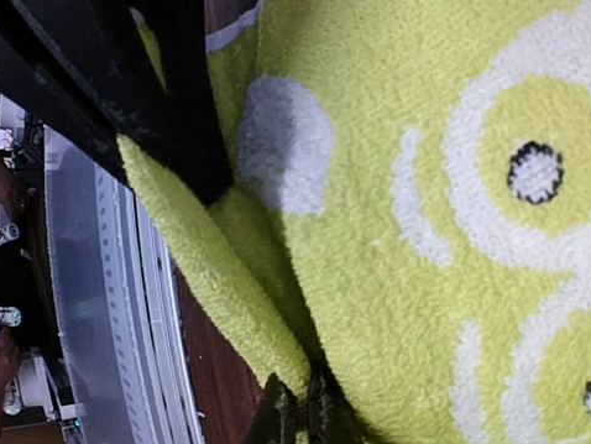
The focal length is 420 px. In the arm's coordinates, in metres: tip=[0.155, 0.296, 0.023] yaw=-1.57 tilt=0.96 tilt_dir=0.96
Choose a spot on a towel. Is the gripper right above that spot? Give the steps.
Towel: pixel (451, 90)
Spot straight below the gripper: (303, 390)
Error right in the picture ≈ 0.041 m
Error up in the picture ≈ 0.064 m
Picture right, in the arm's axes = (cos(yaw), sin(yaw)) = (cos(-1.57), sin(-1.57)) = (0.001, -1.000)
Picture up, in the arm's axes = (-sin(yaw), cos(yaw)) = (1.000, 0.001)
Move = error right × picture right + error up × picture up = 0.041 × (0.001, -1.000) + 0.064 × (1.000, 0.001) = (0.064, -0.041) m
Target = tip + move = (0.155, 0.296) + (0.064, -0.041) = (0.219, 0.255) m
Length of the move = √(0.064² + (-0.041)²) = 0.076 m
Lined up (within 0.02 m)? 0.076 ≥ 0.02, so no
